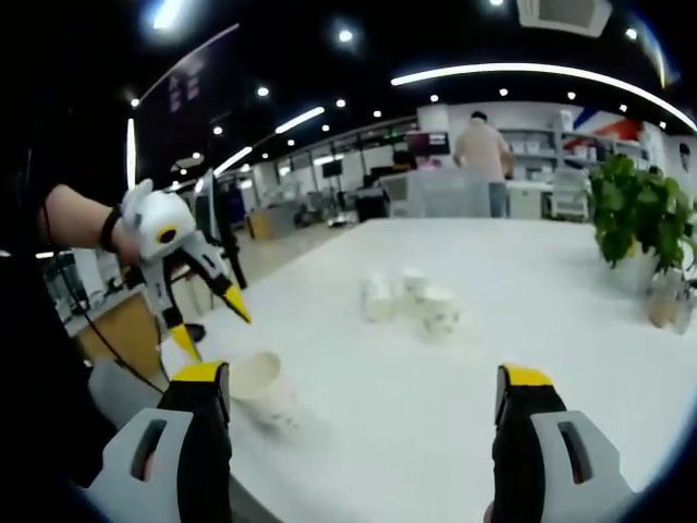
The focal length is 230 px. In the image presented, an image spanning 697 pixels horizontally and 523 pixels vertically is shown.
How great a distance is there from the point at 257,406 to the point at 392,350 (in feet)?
0.735

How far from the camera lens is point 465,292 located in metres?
0.454

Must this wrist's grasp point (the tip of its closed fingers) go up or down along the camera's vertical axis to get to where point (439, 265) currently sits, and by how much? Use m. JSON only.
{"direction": "up", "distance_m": 0.056}

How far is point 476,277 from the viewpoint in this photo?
50.5 cm

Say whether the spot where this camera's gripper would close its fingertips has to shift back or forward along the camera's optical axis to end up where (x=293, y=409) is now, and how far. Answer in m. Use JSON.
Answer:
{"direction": "forward", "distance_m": 0.088}

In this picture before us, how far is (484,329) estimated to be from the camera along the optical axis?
0.337 metres

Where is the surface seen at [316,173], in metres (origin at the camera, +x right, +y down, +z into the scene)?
(-1.081, -2.282, 5.361)

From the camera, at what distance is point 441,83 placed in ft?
10.857

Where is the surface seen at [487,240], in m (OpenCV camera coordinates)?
(0.447, -0.089, 0.722)

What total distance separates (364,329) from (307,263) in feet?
1.530

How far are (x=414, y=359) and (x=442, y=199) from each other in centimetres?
98.8

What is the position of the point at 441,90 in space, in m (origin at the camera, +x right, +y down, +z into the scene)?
(1.711, -3.662, 3.599)

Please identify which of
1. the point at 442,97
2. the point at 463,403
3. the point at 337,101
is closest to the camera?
the point at 463,403

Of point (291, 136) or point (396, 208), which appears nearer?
point (396, 208)

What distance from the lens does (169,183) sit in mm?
4278

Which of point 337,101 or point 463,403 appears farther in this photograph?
point 337,101

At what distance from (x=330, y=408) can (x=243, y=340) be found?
0.266 metres

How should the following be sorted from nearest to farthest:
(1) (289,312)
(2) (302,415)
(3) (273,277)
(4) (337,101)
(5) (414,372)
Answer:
(2) (302,415) < (5) (414,372) < (1) (289,312) < (3) (273,277) < (4) (337,101)

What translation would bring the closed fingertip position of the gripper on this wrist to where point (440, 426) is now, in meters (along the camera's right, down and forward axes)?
(0.079, 0.126, 0.075)

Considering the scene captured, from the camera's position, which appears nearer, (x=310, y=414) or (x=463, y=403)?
(x=463, y=403)

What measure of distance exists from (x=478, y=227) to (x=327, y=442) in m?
0.935

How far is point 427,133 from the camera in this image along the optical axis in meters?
2.615

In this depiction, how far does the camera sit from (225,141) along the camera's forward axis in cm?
406.3

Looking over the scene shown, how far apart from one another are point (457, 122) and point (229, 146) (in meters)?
5.275

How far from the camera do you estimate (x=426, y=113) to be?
13.731ft

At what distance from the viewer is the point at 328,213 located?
5.233m

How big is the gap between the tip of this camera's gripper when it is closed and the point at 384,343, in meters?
0.248
